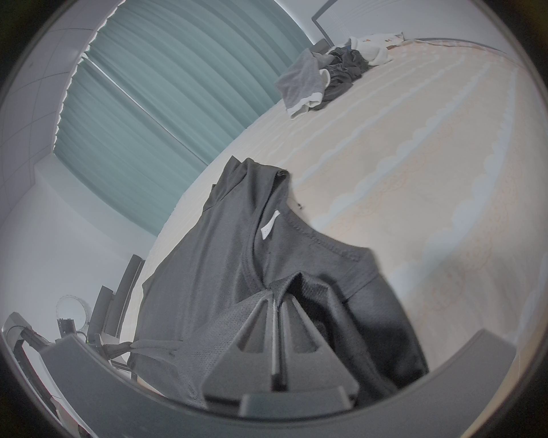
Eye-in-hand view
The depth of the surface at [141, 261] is 1.69 metres.
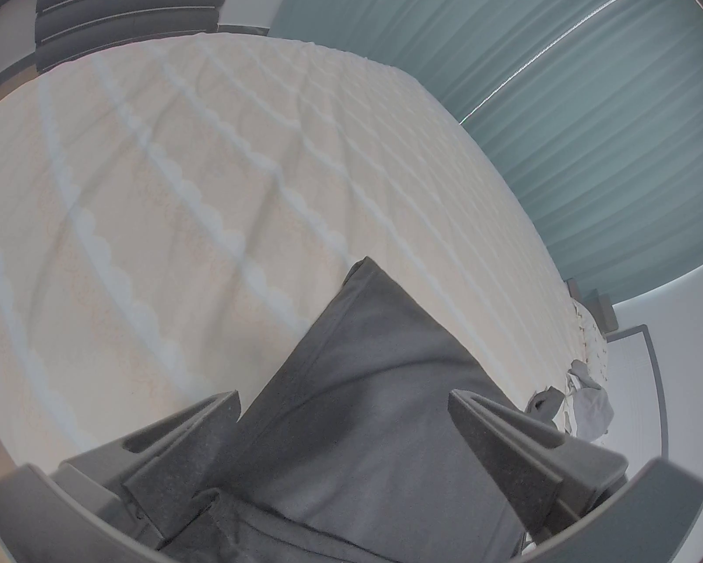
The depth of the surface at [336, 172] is 0.24 metres.
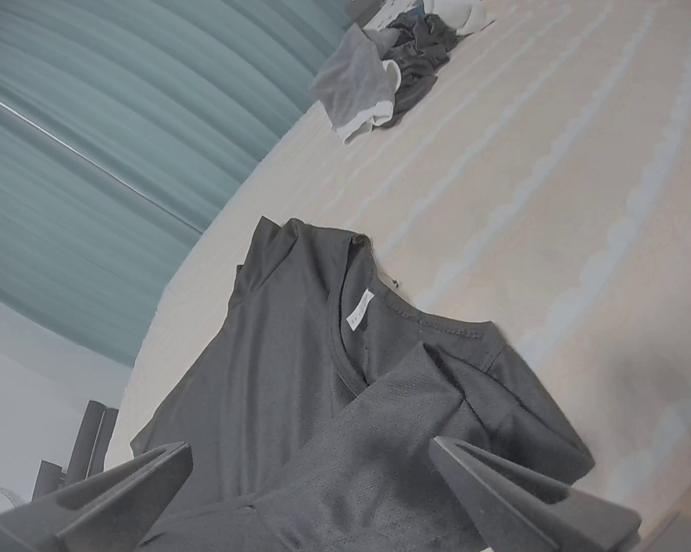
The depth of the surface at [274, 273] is 0.36 metres.
